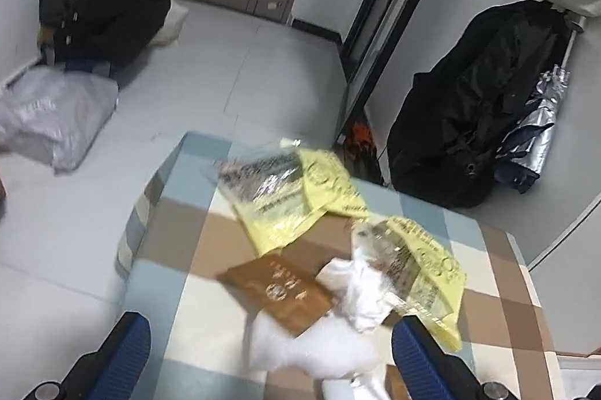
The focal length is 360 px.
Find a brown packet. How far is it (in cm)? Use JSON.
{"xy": [290, 293], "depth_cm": 22.6}
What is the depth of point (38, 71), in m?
0.82
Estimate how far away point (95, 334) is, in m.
0.57
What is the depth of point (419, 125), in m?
0.59
